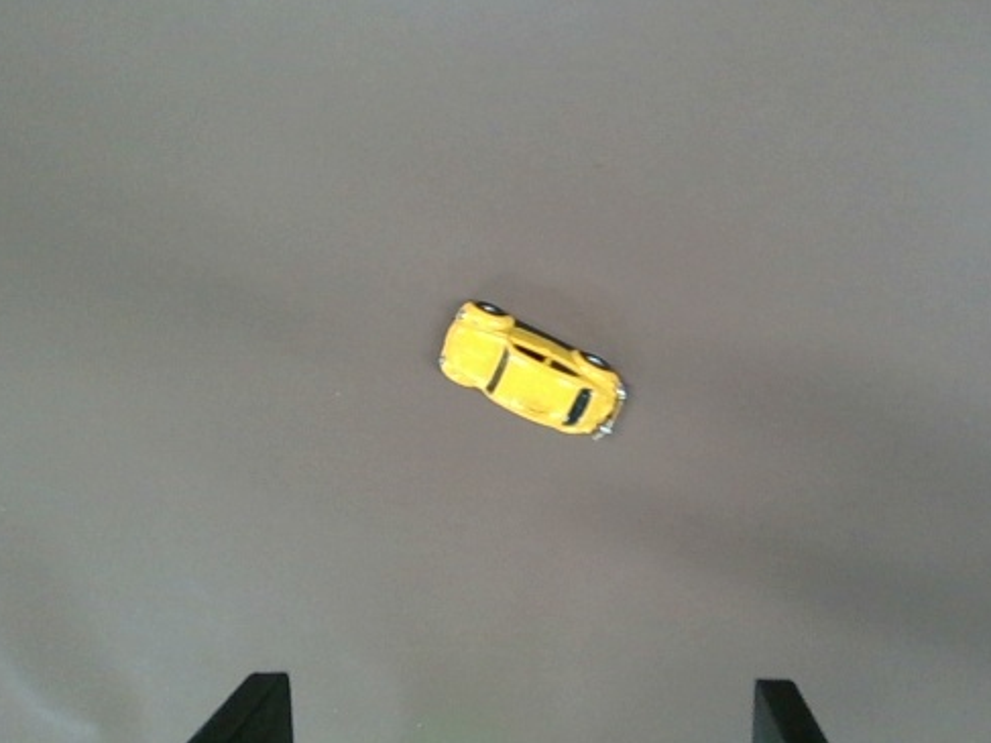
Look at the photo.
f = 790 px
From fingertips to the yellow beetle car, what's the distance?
28.5 cm

